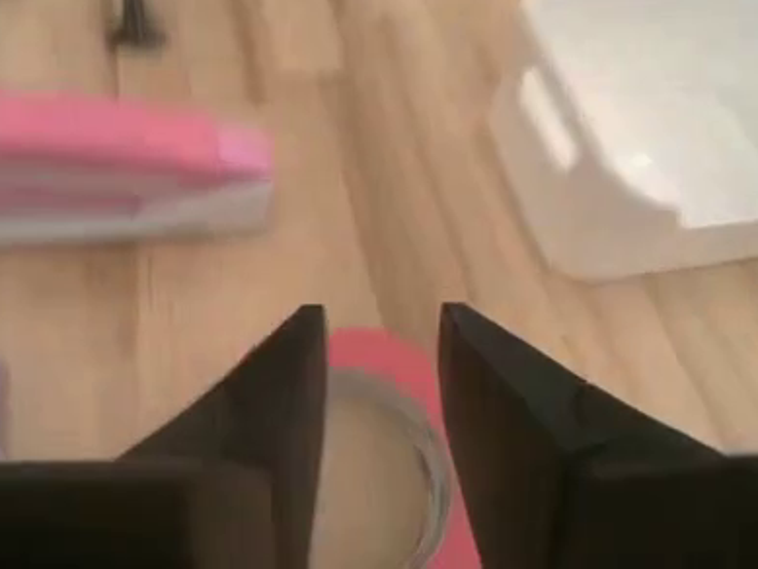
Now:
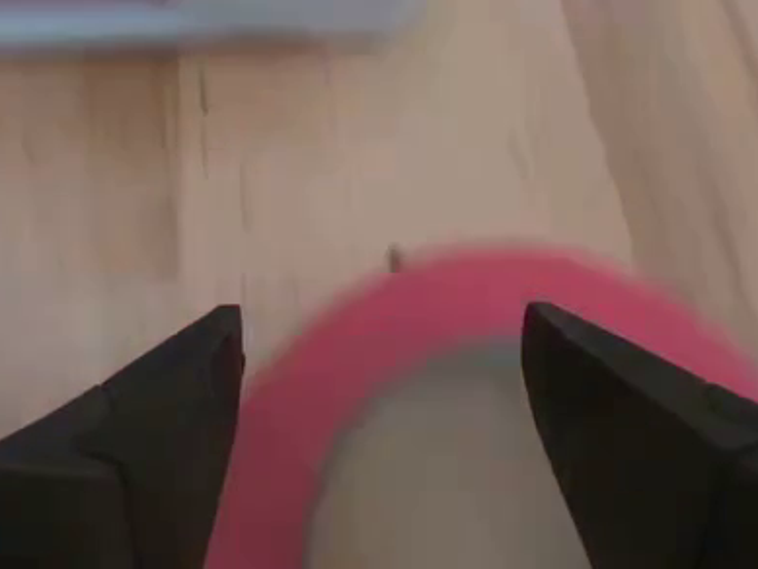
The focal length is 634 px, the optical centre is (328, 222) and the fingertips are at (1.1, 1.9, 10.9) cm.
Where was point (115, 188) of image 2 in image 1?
[101, 315]
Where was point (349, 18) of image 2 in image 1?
[230, 223]
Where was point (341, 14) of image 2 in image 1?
[225, 222]
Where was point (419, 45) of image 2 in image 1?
[269, 237]
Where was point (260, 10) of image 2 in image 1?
[182, 221]
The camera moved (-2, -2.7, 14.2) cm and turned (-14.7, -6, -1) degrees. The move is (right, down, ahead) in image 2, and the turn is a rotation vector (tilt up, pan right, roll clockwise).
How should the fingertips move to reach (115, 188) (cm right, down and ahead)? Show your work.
Same point in image 1: (101, 315)
Lens distortion: small
Corrected for the turn = (101, 315) rotated by (14.7, 6, 1) degrees = (174, 148)
Parallax in x = 174 − 115 = 59 px
Pixels from centre = 174 − 328 = -154 px
Depth = (focal length × move right − pixels from centre × move ahead) / parallax = (634 × (-2) − (-154) × 14.2) / 59 = (-1268 − (-2186.8)) / 59 = 918.8 / 59 = 15.6 cm
Right of the camera = (x − centre x) × depth / focal length = (115 − 328) × 15.6 / 634 = -5.2 cm
Down from the camera = (y − centre y) × depth / focal length = (188 − 222) × 15.6 / 634 = -0.8 cm
From the fingertips = (right, down, depth) − fingertips = (-5.2, -0.8, 15.6) − (1.1, 1.9, 10.9) = (-6.3, -2.7, 4.7) cm
Between the fingers? no
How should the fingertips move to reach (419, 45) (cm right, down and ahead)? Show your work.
Same point in image 1: (269, 237)
Lens distortion: small
Corrected for the turn = (269, 237) rotated by (14.7, 6, 1) degrees = (336, 71)
Parallax in x = 336 − 419 = -83 px
Pixels from centre = 336 − 328 = 8 px
Depth = (focal length × move right − pixels from centre × move ahead) / parallax = (634 × (-2) − 8 × 14.2) / (-83) = (-1268 − 113.6) / (-83) = -1381.6 / (-83) = 16.6 cm
Right of the camera = (x − centre x) × depth / focal length = (419 − 328) × 16.6 / 634 = 2.4 cm
Down from the camera = (y − centre y) × depth / focal length = (45 − 222) × 16.6 / 634 = -4.6 cm
From the fingertips = (right, down, depth) − fingertips = (2.4, -4.6, 16.6) − (1.1, 1.9, 10.9) = (1.3, -6.5, 5.7) cm
Between the fingers? no
